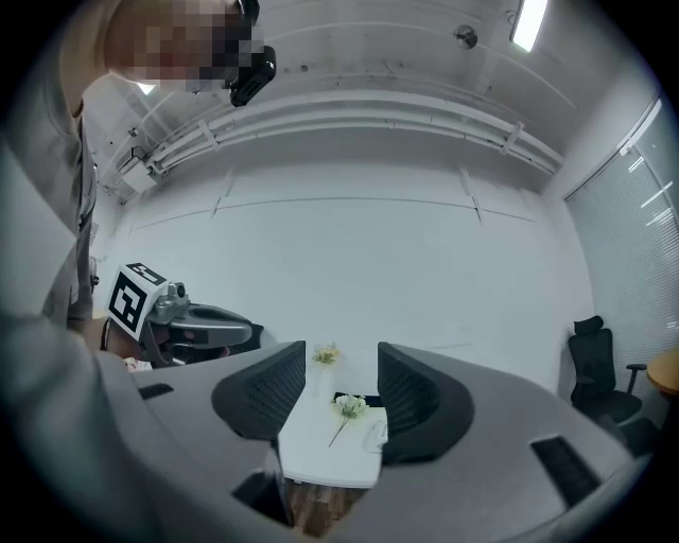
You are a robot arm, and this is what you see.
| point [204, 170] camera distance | 153.8 cm |
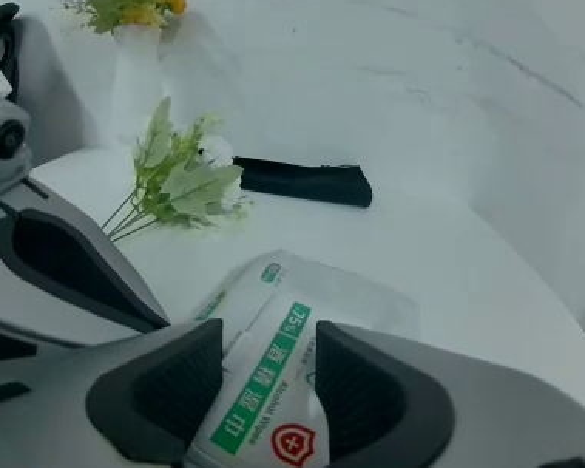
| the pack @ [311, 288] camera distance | 14.1 cm |
